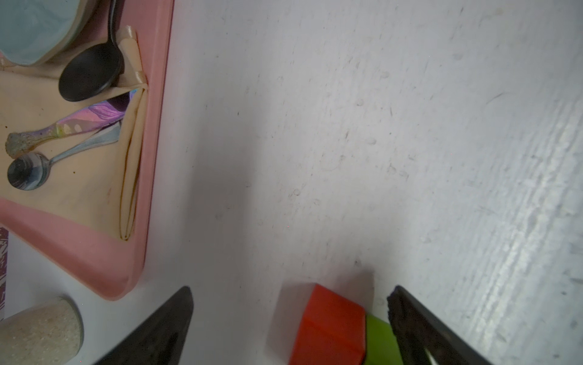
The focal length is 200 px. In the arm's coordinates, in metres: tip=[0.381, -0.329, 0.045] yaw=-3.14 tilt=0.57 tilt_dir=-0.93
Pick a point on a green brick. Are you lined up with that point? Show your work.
Green brick: at (378, 340)
Where the gripper would land: (308, 266)
Error right in the image ≈ 0.039 m
Error up in the image ≈ -0.018 m
Image right, in the arm's axes = (cos(yaw), sin(yaw)) = (cos(-3.14), sin(-3.14)) = (-1.000, -0.002)
Image up, in the arm's axes = (-sin(yaw), cos(yaw)) = (0.002, -1.000)
Move = error right · image right + error up · image up = 0.039 · (-1.000, -0.002) + (-0.018) · (0.002, -1.000) = (-0.039, 0.018) m
Target = tip + move = (0.381, -0.329) + (-0.039, 0.018) = (0.342, -0.311) m
Distance to move = √((-0.039)² + 0.018²) = 0.043 m
Lined up (within 0.02 m)? 0.043 ≥ 0.02, so no
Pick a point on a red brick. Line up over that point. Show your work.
Red brick: at (328, 325)
Where the gripper would land: (308, 266)
Error right in the image ≈ 0.017 m
Error up in the image ≈ -0.012 m
Image right, in the arm's axes = (cos(yaw), sin(yaw)) = (cos(-3.14), sin(-3.14)) = (-1.000, -0.002)
Image up, in the arm's axes = (-sin(yaw), cos(yaw)) = (0.002, -1.000)
Move = error right · image right + error up · image up = 0.017 · (-1.000, -0.002) + (-0.012) · (0.002, -1.000) = (-0.017, 0.012) m
Target = tip + move = (0.381, -0.329) + (-0.017, 0.012) = (0.364, -0.317) m
Distance to move = √((-0.017)² + 0.012²) = 0.021 m
Lined up before moving (within 0.02 m)? 0.021 ≥ 0.02, so no
